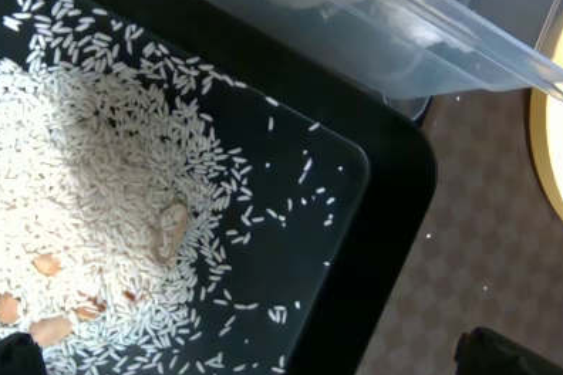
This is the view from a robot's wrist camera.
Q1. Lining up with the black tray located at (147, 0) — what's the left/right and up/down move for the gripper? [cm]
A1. left 4.0 / up 6.0

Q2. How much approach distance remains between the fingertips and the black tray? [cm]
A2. 13.2

